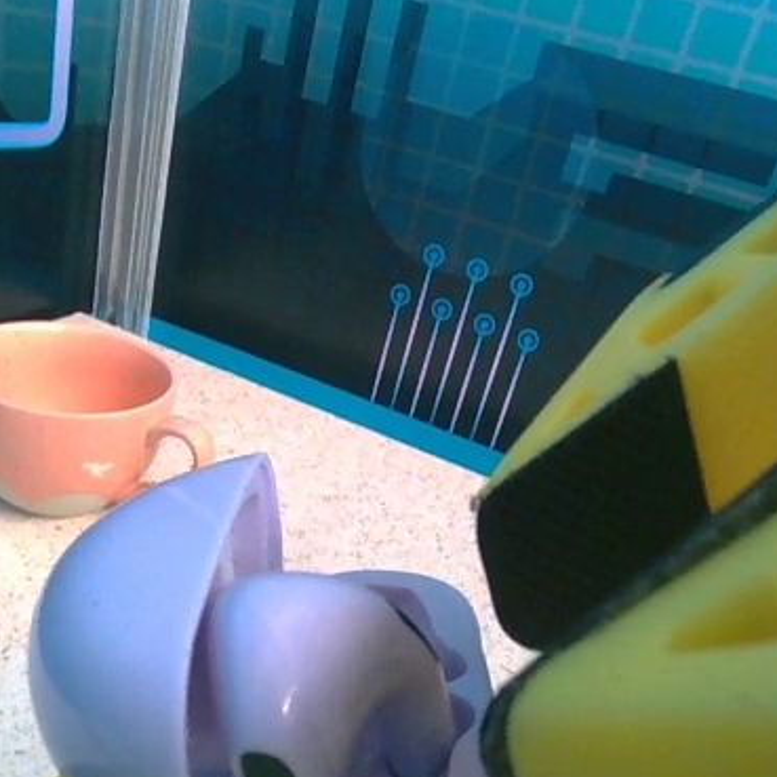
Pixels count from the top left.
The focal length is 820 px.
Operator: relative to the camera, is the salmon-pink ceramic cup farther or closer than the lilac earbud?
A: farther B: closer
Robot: A
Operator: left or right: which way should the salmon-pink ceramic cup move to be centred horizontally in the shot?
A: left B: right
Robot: B
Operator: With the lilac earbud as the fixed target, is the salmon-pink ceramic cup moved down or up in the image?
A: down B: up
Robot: A
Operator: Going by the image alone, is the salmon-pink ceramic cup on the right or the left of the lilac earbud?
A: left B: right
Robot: A
